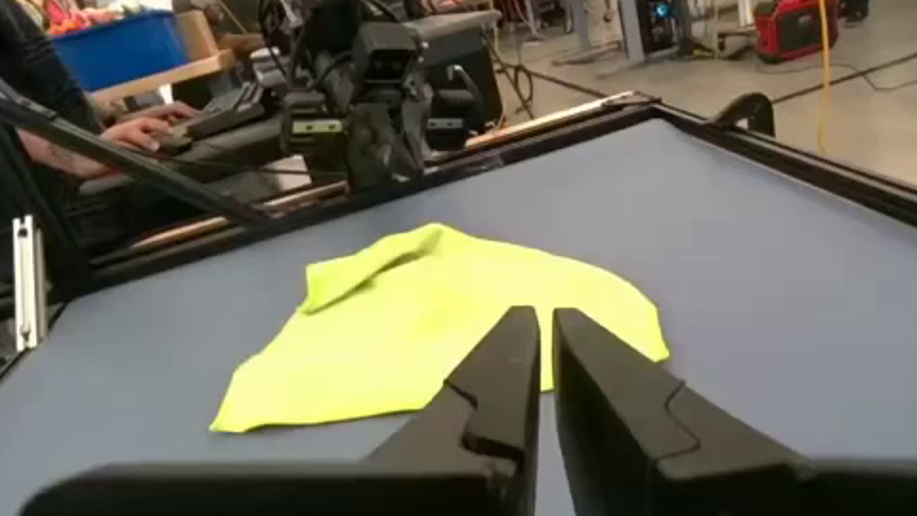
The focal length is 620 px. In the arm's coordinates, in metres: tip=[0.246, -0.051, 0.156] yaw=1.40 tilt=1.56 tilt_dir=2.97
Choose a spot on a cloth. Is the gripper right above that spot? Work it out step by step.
Cloth: at (407, 301)
Where the gripper would land: below the image
Offset right in the image ≈ -0.104 m
Offset up in the image ≈ 0.327 m
Image right, in the arm's axes = (cos(yaw), sin(yaw)) = (cos(1.40), sin(1.40)) = (0.170, 0.985)
Image up, in the arm's axes = (-sin(yaw), cos(yaw)) = (-0.985, 0.170)
Move = offset right * image right + offset up * image up = -0.104 * (0.170, 0.985) + 0.327 * (-0.985, 0.170) = (-0.340, -0.047) m
Goal = tip + move = (0.246, -0.051) + (-0.340, -0.047) = (-0.094, -0.098) m
Distance to move = sqrt((-0.340)^2 + (-0.047)^2) = 0.343 m
Lined up (within 0.02 m)? 0.343 >= 0.02, so no
